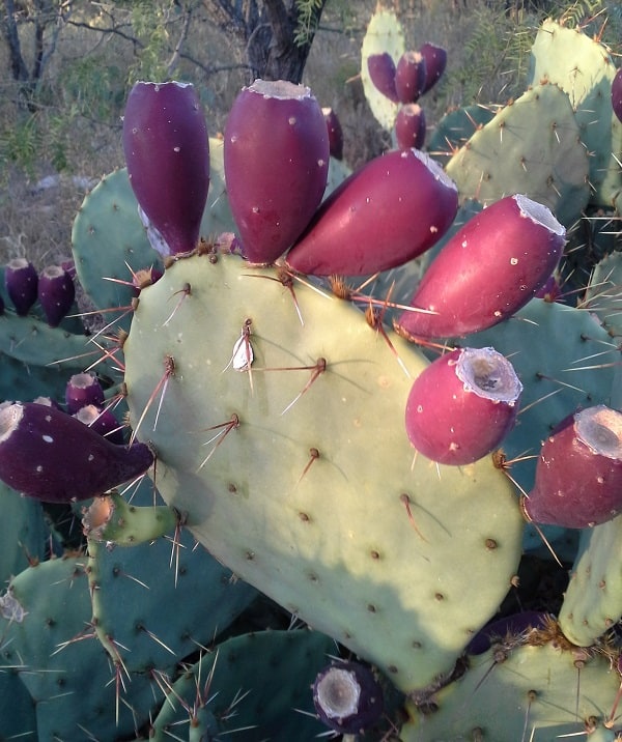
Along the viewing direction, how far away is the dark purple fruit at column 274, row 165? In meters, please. Close to 0.464 meters.
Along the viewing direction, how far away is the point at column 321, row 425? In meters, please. Close to 0.547 meters.
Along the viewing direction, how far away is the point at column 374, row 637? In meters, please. Close to 0.609 meters.
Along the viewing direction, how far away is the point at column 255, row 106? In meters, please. Close to 0.457 meters.
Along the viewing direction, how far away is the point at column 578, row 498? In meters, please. Close to 0.482 meters.
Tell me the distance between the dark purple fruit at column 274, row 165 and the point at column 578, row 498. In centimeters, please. Best guess: 18.4 centimeters.
